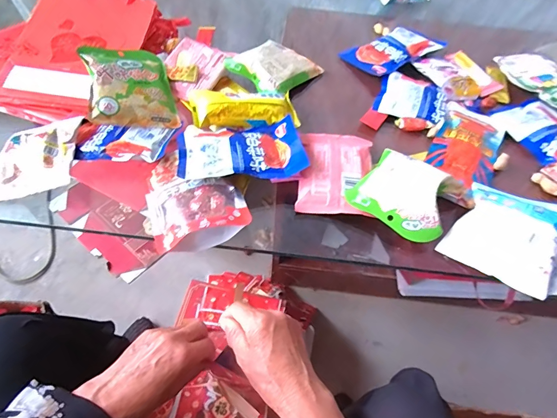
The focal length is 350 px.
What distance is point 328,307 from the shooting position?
0.90 metres

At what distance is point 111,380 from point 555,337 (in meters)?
0.98

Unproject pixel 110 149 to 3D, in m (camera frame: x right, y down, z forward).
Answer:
(-0.237, -0.084, 0.498)

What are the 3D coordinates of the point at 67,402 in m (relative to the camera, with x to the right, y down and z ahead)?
(-0.197, 0.181, 0.331)

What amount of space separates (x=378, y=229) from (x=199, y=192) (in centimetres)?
51.6

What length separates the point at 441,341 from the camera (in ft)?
2.91

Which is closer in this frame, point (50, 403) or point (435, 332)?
point (50, 403)

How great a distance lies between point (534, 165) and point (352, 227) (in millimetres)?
392

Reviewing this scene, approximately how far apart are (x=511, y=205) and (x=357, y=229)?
43.3cm

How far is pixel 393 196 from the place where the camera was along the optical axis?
0.45 m

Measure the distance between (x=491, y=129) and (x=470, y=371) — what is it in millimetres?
606

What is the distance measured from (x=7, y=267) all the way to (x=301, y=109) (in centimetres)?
98.0

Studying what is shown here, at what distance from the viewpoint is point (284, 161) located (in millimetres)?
496

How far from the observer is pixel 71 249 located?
957 mm

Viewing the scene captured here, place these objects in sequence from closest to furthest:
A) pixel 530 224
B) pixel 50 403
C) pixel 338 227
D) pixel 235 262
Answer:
1. pixel 50 403
2. pixel 530 224
3. pixel 338 227
4. pixel 235 262

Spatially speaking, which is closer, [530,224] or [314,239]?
[530,224]

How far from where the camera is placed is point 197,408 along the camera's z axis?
0.58 m

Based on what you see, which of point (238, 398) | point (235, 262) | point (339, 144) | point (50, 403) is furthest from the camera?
point (235, 262)

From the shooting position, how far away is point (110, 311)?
863 millimetres

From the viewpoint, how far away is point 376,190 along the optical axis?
0.46 meters

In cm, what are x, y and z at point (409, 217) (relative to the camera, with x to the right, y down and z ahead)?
(16.3, 1.1, 44.0)

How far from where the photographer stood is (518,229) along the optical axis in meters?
0.41

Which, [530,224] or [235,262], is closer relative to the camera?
[530,224]
